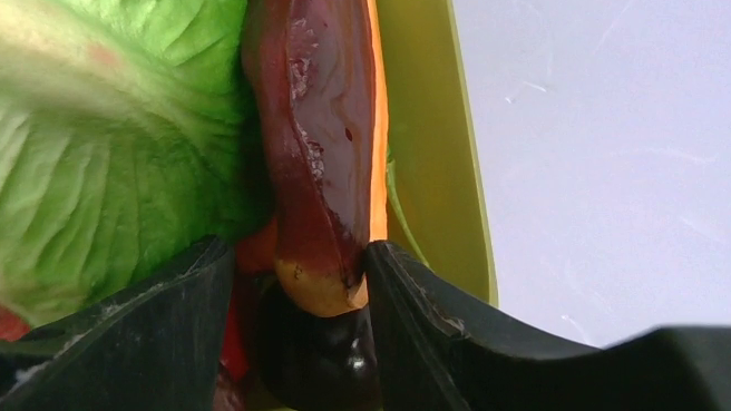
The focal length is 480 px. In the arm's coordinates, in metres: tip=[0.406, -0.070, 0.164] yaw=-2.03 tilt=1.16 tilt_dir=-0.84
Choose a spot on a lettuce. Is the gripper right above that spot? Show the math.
Lettuce: pixel (47, 124)
Going straight down, the gripper lands at: (296, 245)
Gap right in the picture ≈ -0.077 m
Gap up in the picture ≈ 0.020 m
Picture right, in the arm's axes = (cos(yaw), sin(yaw)) = (cos(-2.03), sin(-2.03)) = (-0.443, -0.896)
Picture up, in the arm's axes = (-sin(yaw), cos(yaw)) = (0.896, -0.443)
Move = gap right * picture right + gap up * picture up = -0.077 * (-0.443, -0.896) + 0.020 * (0.896, -0.443) = (0.052, 0.060) m
Goal = tip + move = (0.406, -0.070) + (0.052, 0.060) = (0.458, -0.010) m
Distance to move = sqrt(0.052^2 + 0.060^2) = 0.079 m
Lined up (within 0.02 m)? 0.079 >= 0.02, so no
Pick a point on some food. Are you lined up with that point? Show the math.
Food: pixel (313, 68)
Going straight down, the gripper lands at: (296, 245)
Gap right in the picture ≈ -0.017 m (as if seen from straight overhead; perspective puts the point's pixel right of the landing spot)
Gap up in the picture ≈ 0.045 m
Picture right, in the arm's axes = (cos(yaw), sin(yaw)) = (cos(-2.03), sin(-2.03)) = (-0.443, -0.896)
Picture up, in the arm's axes = (-sin(yaw), cos(yaw)) = (0.896, -0.443)
Move = gap right * picture right + gap up * picture up = -0.017 * (-0.443, -0.896) + 0.045 * (0.896, -0.443) = (0.048, -0.005) m
Goal = tip + move = (0.406, -0.070) + (0.048, -0.005) = (0.454, -0.075) m
Distance to move = sqrt(0.048^2 + (-0.005)^2) = 0.048 m
Lined up (within 0.02 m)? 0.048 >= 0.02, so no
